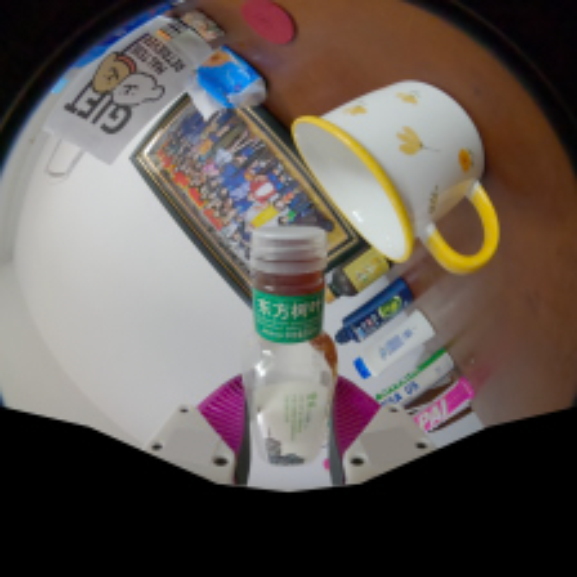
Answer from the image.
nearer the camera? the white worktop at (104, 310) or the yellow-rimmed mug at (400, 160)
yellow-rimmed mug
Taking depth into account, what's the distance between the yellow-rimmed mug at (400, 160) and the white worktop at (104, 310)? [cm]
95.5
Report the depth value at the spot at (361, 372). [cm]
47.8
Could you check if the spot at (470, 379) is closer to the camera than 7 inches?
No
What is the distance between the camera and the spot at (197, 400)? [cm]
76.1
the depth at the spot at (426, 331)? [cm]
43.3
